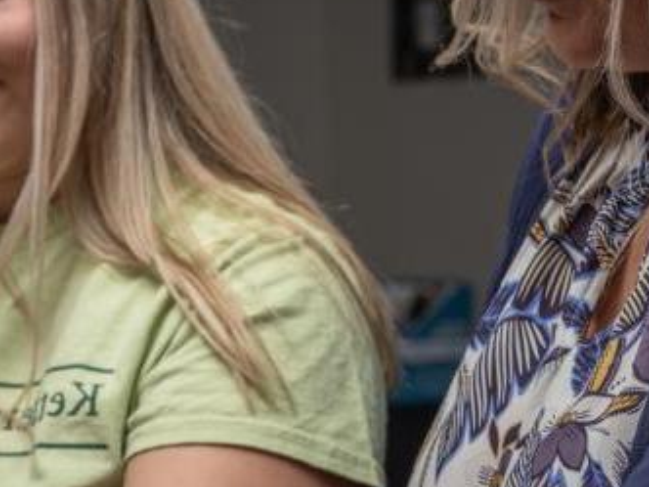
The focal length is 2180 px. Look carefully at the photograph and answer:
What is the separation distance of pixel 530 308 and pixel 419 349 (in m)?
1.60

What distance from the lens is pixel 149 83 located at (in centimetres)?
140

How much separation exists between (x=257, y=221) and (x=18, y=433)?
7.8 inches

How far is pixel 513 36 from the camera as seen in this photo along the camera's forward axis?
1.21m

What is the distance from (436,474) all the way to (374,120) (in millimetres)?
2165

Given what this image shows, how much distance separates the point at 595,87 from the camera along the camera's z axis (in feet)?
4.02

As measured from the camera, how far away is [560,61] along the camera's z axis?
4.11ft

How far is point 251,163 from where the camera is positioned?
142 centimetres

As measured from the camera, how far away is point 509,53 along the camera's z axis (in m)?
1.22

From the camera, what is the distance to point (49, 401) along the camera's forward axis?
132cm

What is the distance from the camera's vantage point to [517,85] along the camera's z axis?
125 cm

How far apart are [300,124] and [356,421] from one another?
85.0 inches

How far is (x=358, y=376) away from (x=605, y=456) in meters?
0.36

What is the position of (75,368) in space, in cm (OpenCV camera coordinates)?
(-15, 8, 132)

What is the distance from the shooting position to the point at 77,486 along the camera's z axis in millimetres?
1292

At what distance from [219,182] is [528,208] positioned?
0.76 feet

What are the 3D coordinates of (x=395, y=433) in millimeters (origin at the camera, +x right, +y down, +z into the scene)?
(83, 222, 2593)

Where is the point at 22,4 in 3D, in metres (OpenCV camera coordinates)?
(-0.19, -0.15, 1.34)
